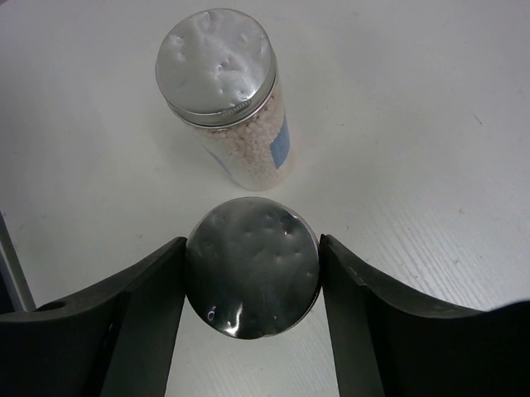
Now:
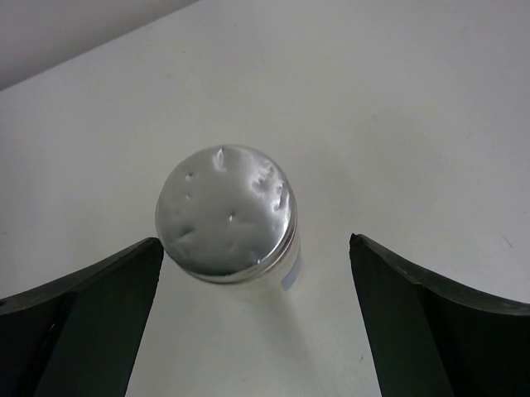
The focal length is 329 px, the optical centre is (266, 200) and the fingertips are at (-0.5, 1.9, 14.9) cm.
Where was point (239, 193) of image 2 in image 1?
[225, 47]
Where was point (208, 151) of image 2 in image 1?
[195, 15]
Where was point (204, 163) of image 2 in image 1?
[192, 26]
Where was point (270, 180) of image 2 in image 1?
[251, 34]
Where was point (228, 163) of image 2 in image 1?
[214, 22]
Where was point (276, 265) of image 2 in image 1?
[261, 110]
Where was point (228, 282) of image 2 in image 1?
[220, 125]
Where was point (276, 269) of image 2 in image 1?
[262, 117]
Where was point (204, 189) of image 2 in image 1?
[194, 49]
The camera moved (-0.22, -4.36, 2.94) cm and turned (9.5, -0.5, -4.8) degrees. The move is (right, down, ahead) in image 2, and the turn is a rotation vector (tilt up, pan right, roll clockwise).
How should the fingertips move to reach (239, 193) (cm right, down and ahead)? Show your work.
Same point in image 1: (225, 47)
Lens distortion: small
Corrected for the turn = (225, 47) rotated by (-9.5, 0.5, 4.8) degrees = (240, 107)
Parallax in y = 107 - 193 = -86 px
Pixels from centre = 107 - 200 = -93 px
Depth = (focal length * move down - pixels from centre * move ahead) / parallax = (329 * (-4.36) - (-93) * 2.94) / (-86) = (-1434.44 - (-273.42)) / (-86) = -1161.02 / (-86) = 13.5 cm
Right of the camera = (x - centre x) * depth / focal length = (239 - 266) * 13.5 / 329 = -1.1 cm
Down from the camera = (y - centre y) * depth / focal length = (193 - 200) * 13.5 / 329 = -0.3 cm
From the fingertips = (right, down, depth) - fingertips = (-1.1, -0.3, 13.5) - (-0.5, 1.9, 14.9) = (-0.6, -2.2, -1.4) cm
Between the fingers? no
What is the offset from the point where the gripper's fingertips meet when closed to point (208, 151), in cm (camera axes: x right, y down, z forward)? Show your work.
Same point in image 1: (195, 15)
Lens distortion: small
Corrected for the turn = (195, 15) rotated by (-9.5, 0.5, 4.8) degrees = (216, 77)
Parallax in y = 77 - 151 = -74 px
Pixels from centre = 77 - 200 = -123 px
Depth = (focal length * move down - pixels from centre * move ahead) / parallax = (329 * (-4.36) - (-123) * 2.94) / (-74) = (-1434.44 - (-361.62)) / (-74) = -1072.82 / (-74) = 14.5 cm
Right of the camera = (x - centre x) * depth / focal length = (208 - 266) * 14.5 / 329 = -2.6 cm
Down from the camera = (y - centre y) * depth / focal length = (151 - 200) * 14.5 / 329 = -2.2 cm
From the fingertips = (right, down, depth) - fingertips = (-2.6, -2.2, 14.5) - (-0.5, 1.9, 14.9) = (-2.1, -4.1, -0.4) cm
Between the fingers? no
